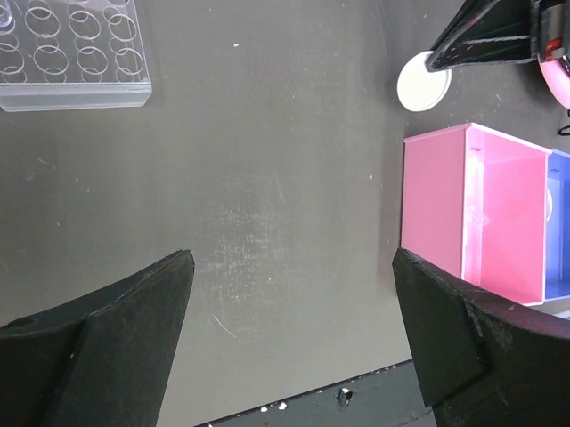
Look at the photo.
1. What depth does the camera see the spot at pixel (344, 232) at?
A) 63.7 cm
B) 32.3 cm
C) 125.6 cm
B
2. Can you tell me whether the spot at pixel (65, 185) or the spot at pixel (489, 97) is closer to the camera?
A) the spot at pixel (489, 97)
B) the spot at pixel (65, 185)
B
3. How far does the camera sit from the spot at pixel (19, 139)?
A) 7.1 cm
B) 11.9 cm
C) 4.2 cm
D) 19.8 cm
D
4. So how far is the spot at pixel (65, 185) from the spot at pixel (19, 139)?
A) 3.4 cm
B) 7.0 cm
A
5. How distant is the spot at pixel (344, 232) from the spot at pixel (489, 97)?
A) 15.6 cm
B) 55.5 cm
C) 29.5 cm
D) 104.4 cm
C
